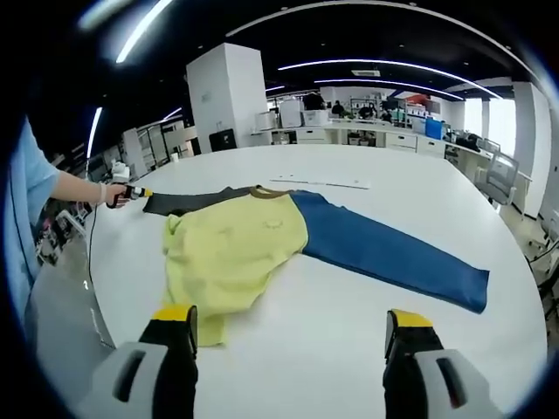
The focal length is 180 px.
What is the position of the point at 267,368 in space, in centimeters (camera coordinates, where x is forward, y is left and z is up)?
(13.8, 2.0, -14.0)

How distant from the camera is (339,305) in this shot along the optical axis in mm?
193

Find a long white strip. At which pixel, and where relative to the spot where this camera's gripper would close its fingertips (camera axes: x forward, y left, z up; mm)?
(319,182), offset (370, -73, 171)

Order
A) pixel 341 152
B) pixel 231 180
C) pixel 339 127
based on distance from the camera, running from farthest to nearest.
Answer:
pixel 339 127, pixel 341 152, pixel 231 180

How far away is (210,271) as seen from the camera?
0.755 ft

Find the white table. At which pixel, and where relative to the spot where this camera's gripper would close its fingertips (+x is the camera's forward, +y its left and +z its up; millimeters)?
(288, 349), offset (28, 11, -71)

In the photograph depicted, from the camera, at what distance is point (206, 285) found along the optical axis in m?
0.186

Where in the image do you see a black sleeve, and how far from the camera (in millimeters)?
[188, 201], 514 millimeters

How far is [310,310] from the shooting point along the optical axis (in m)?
0.195

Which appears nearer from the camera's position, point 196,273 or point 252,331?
point 252,331

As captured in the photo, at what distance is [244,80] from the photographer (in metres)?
2.282

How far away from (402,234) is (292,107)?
238.5cm

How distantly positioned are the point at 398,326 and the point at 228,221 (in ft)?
1.107

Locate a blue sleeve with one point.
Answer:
(384, 253)

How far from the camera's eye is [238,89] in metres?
2.245

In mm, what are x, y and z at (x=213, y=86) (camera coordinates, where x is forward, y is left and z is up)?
(2157, 1203, 2207)

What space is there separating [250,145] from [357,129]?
5.484 feet

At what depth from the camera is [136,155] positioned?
394.1 centimetres

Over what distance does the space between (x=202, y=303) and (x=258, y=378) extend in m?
0.099

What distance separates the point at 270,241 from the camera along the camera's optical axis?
0.281 m

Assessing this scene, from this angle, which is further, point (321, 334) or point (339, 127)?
point (339, 127)
